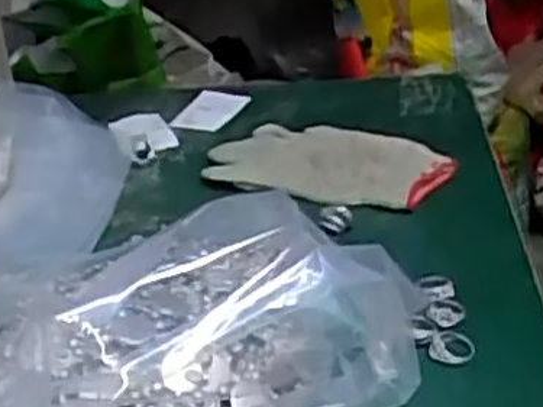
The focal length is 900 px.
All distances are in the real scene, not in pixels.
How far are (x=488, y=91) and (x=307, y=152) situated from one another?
0.990 m

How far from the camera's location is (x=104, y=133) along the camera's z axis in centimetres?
78.8

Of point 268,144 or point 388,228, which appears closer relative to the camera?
point 388,228

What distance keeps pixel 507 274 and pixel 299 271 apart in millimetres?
268

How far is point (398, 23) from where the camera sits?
1.631 meters

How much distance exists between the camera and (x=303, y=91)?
0.873m

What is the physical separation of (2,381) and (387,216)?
1.033 feet

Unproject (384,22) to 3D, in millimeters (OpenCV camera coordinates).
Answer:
(207, -335, 1685)

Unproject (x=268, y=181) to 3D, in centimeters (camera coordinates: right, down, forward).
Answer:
(-0.3, -1.8, 74.1)

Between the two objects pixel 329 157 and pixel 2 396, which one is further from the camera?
pixel 329 157

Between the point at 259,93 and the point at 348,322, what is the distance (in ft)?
1.437

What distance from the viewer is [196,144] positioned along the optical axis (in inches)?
32.40

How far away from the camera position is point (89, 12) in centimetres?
189.7

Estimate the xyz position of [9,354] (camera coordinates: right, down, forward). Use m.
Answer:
(-0.161, 0.093, 0.543)

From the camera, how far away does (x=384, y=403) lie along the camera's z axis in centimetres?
45.2

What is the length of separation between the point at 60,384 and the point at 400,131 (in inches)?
15.63

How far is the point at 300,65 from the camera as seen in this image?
7.418ft

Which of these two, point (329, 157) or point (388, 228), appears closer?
point (388, 228)

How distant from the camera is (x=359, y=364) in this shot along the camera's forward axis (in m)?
0.451

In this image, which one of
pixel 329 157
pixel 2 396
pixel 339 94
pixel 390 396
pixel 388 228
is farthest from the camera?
pixel 339 94

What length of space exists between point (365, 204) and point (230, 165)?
0.414 feet

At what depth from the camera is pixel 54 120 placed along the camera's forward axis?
2.569 feet

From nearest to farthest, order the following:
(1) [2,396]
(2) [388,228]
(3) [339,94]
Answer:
(1) [2,396] < (2) [388,228] < (3) [339,94]
